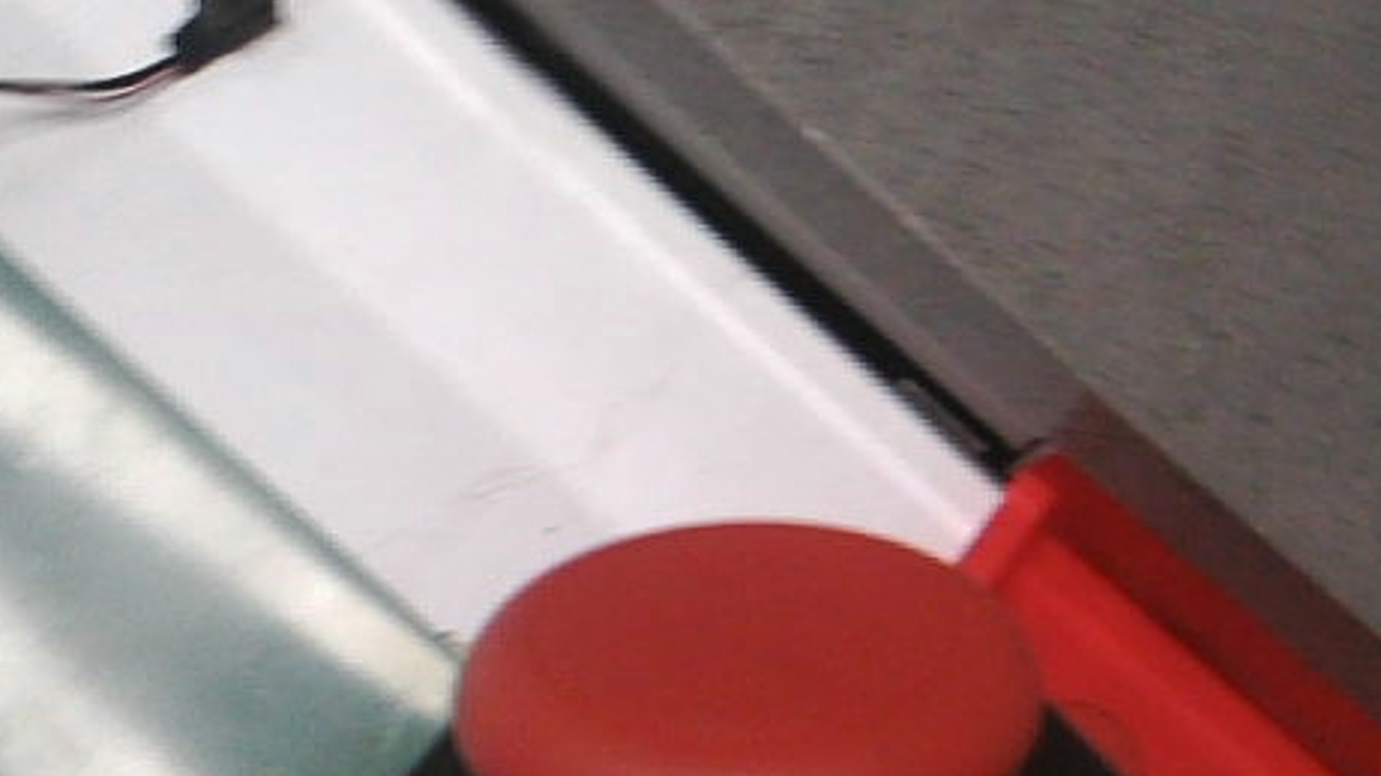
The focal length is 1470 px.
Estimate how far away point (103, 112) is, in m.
0.48
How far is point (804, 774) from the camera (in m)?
0.08
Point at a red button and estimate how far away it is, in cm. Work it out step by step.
Position in the image: (735, 711)
Endpoints: (459, 710), (1037, 710)
Apparent size = 1037 - 459 = 578 px
Actual size ~ 3.5 cm
Depth = focal length * actual size / apparent size = 1470 * 3.5 / 578 = 8.9 cm
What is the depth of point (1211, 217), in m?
0.47
